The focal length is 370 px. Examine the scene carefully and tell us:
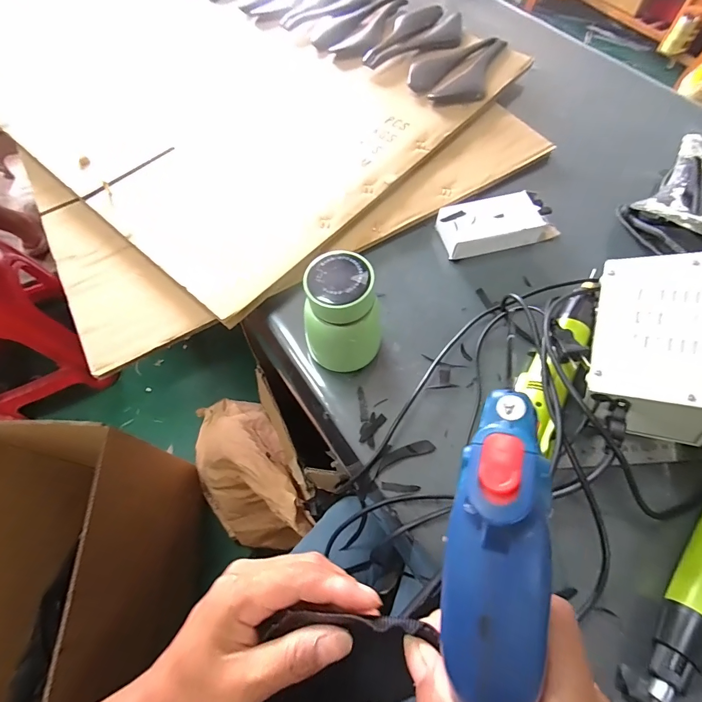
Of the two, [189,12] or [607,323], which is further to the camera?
[189,12]

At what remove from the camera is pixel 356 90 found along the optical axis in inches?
24.85

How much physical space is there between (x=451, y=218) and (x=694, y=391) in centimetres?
30.9

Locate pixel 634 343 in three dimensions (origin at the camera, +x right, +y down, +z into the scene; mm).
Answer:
(246, -7, 325)

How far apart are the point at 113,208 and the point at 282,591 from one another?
53.8 cm

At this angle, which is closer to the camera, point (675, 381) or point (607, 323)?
point (675, 381)

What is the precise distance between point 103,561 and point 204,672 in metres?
0.86

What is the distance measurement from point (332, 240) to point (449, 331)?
18.6 centimetres

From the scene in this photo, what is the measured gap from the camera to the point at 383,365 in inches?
16.63

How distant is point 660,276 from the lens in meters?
0.34

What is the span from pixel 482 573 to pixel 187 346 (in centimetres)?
144.3

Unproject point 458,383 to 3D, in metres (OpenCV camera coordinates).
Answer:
(0.118, 0.035, 0.413)

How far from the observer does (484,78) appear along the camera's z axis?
61.4 cm

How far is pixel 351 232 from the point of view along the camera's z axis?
1.605 feet

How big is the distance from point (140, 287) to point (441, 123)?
49.5cm

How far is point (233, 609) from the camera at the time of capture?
190 millimetres

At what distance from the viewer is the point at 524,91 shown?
0.70m

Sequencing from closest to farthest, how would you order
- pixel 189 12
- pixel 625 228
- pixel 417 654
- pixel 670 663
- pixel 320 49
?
pixel 417 654, pixel 670 663, pixel 625 228, pixel 320 49, pixel 189 12

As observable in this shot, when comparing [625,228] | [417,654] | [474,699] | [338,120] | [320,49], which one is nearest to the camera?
[474,699]

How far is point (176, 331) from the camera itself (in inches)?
16.92

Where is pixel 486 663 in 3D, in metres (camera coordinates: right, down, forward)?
(0.053, 0.121, 0.146)

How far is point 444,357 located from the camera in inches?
16.54

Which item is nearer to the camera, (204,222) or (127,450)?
(204,222)
